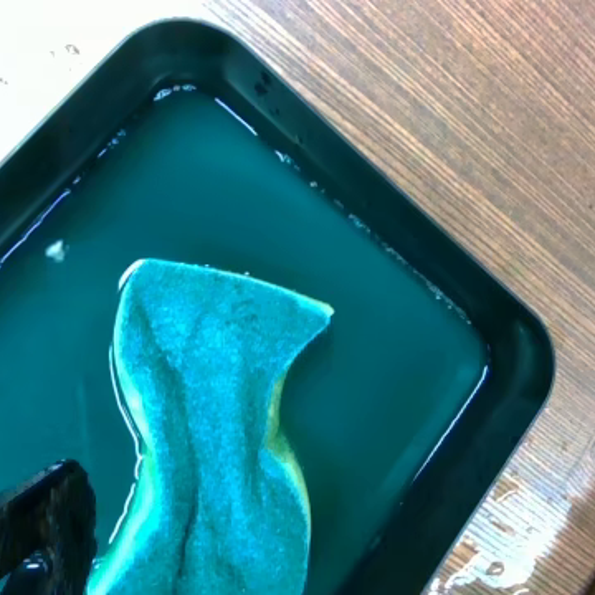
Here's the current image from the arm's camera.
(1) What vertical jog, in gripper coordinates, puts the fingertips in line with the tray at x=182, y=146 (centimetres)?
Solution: It's 3.6 centimetres up in the gripper's frame.
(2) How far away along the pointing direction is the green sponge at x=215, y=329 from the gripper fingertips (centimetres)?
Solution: Looks like 7.9 centimetres.
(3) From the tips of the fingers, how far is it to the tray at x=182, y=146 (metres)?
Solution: Around 0.153 metres, I'd say.
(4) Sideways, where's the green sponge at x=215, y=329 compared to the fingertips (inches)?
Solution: From here, 1.8 inches to the left.
